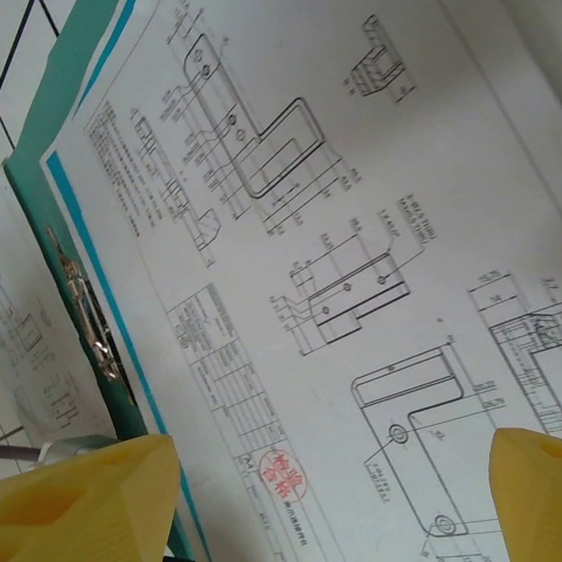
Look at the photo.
<question>If the arm slides the small metal clip located at (87,316) to the left in the image, does that move it away from or toward the red oval stamp located at (281,471)?</question>
<answer>away from</answer>
<question>So that the arms' paths don't cross, which object should the right-hand arm in the image handle, the small metal clip located at (87,316) or the red oval stamp located at (281,471)?</question>
<answer>the red oval stamp</answer>
<question>Measuring in pixels up from the bottom edge of the photo, is the red oval stamp located at (281,471) at a lesser height than the small metal clip located at (87,316)?</question>
<answer>yes</answer>
